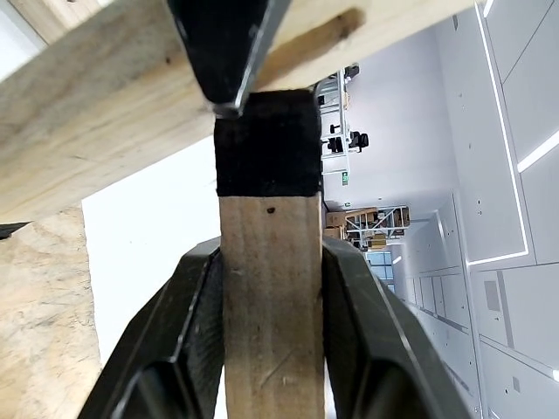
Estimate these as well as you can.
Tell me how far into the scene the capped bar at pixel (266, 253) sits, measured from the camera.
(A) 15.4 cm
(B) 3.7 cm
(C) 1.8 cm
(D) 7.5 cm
(D)
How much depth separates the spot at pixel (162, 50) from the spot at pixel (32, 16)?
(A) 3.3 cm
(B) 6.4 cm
(B)
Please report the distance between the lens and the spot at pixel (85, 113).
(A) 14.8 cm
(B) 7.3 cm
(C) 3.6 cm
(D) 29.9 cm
(B)
